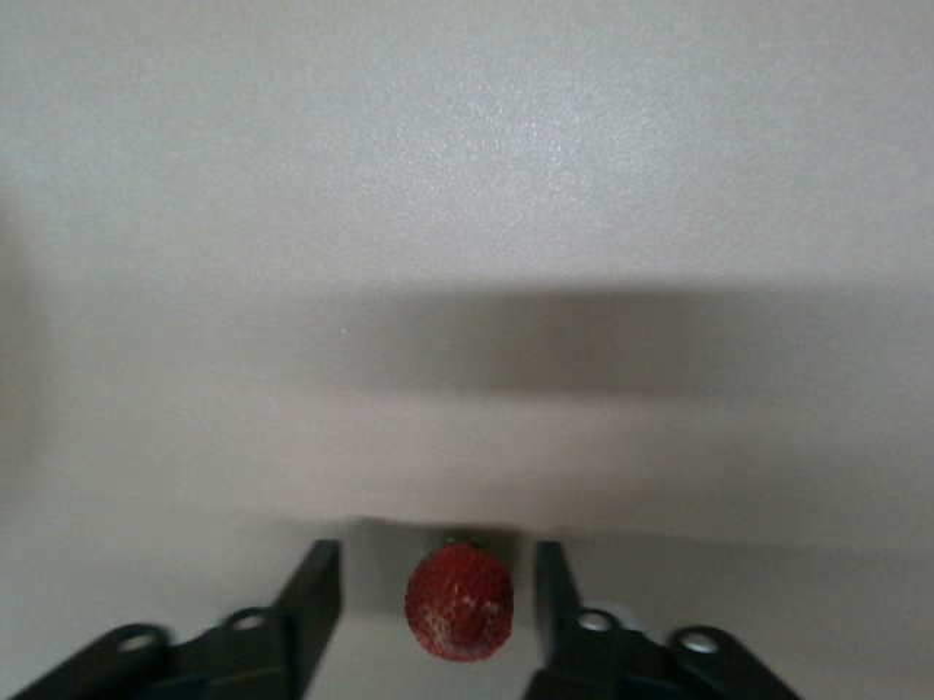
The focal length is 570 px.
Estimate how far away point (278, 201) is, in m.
0.157
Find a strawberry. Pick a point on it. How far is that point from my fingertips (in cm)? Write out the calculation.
Where the fingertips would meet: at (436, 570), depth ≈ 16.4 cm
Strawberry: at (458, 594), depth ≈ 14.1 cm
Ahead = object depth - fingertip depth = 14.1 - 16.4 = -2.3 cm
Right of the fingertips ≈ 0.7 cm
Down from the fingertips ≈ -0.3 cm
Distance = √(ahead² + right² + down²) = √((-2.3)² + 0.7² + (-0.3)²) = 2.4 cm
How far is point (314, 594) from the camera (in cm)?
13.5
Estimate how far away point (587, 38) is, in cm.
13.6
